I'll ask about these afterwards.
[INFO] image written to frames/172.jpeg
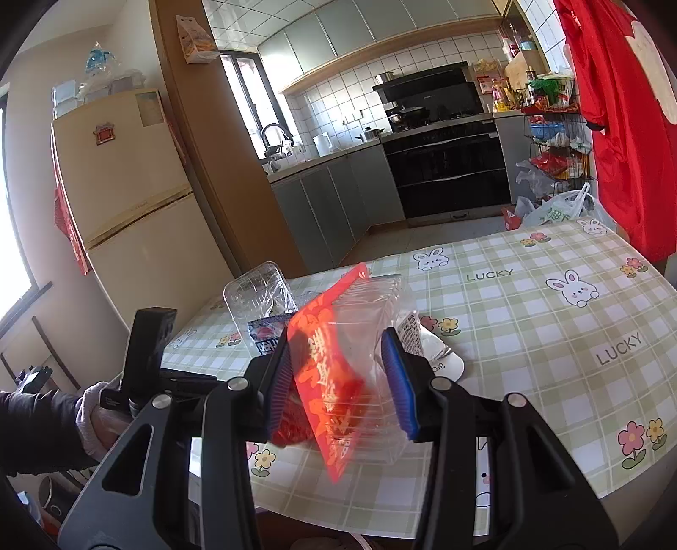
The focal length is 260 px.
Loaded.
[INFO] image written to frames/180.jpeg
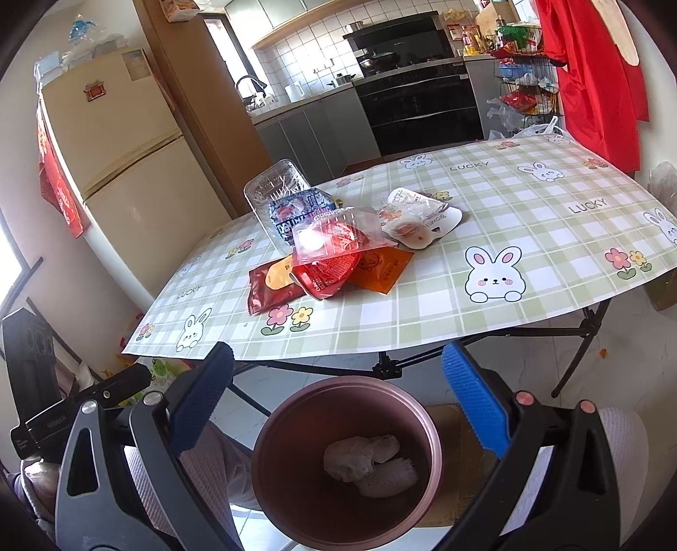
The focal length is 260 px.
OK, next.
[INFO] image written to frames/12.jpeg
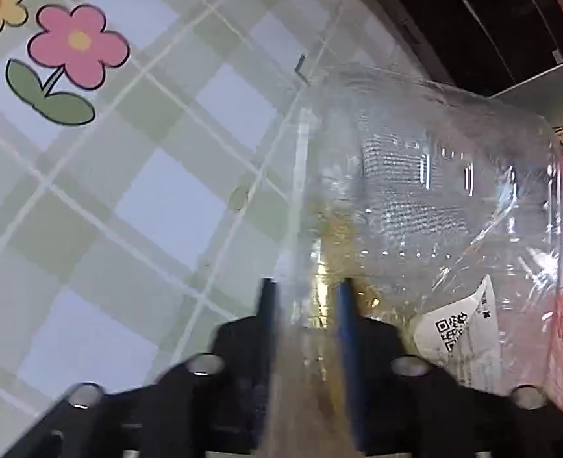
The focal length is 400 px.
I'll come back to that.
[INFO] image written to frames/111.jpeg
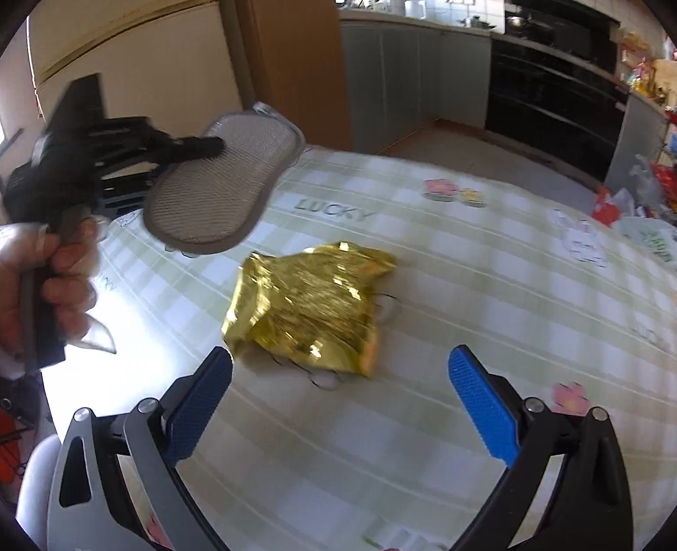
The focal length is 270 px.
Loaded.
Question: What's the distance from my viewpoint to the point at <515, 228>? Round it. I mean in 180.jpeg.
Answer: ~0.29 m

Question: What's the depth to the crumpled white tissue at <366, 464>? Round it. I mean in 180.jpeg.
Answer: ~0.34 m

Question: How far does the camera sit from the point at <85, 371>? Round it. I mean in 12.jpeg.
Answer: ~0.11 m

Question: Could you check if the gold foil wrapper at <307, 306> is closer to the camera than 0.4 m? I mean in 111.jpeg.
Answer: yes

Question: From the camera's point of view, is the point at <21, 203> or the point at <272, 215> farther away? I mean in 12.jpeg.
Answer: the point at <272, 215>

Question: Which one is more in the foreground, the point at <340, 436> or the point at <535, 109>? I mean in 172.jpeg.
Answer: the point at <340, 436>

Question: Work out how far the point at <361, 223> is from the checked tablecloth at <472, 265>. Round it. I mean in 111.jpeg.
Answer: ~0.12 m

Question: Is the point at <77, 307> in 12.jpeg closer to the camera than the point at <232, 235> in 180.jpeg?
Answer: yes

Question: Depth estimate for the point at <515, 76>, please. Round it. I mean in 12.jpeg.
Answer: ~1.55 m

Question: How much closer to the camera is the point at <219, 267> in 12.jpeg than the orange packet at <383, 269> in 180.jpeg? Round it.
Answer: 0.18 m

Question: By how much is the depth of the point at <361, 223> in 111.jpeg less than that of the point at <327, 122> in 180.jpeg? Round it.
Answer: 1.65 m

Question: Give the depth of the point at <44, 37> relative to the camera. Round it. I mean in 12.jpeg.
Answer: ~0.12 m

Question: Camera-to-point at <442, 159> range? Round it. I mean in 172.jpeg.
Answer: ~1.72 m

